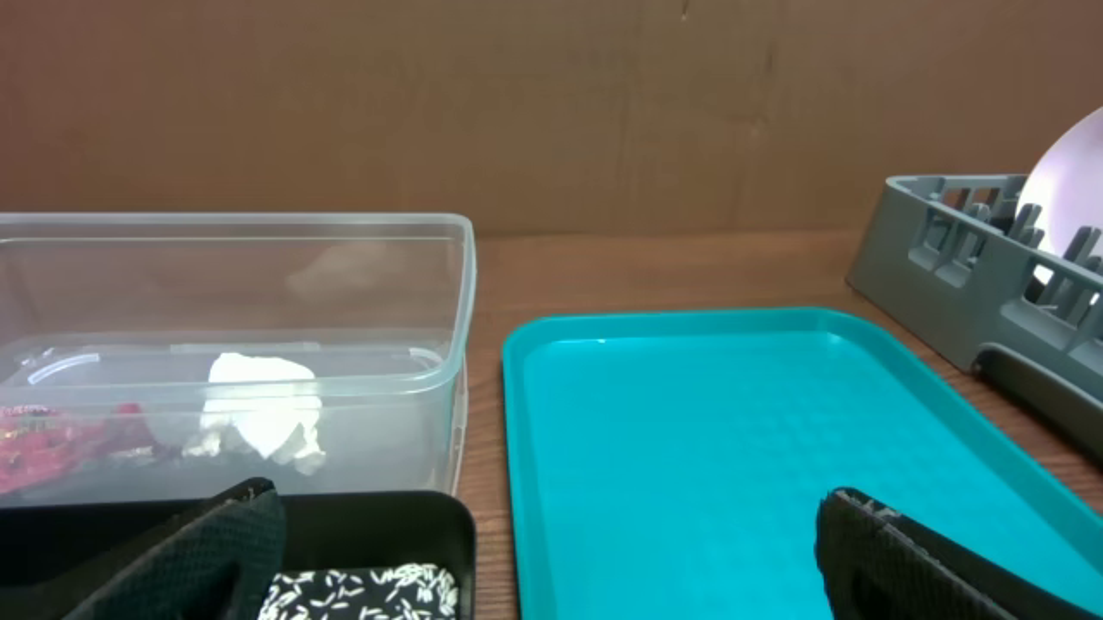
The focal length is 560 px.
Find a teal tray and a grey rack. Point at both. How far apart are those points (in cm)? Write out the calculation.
Teal tray: at (695, 419), depth ≈ 36.3 cm
Grey rack: at (948, 260), depth ≈ 44.5 cm
Difference across the image ≈ 25.1 cm
Depth difference = 44.5 − 36.3 = 8.2 cm
Straight-line distance = √(difference across the image² + depth difference²) = √(25.1² + 8.2²) = 26.4 cm
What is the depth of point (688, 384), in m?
0.39
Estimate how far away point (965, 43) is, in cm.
57.6
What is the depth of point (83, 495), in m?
0.24
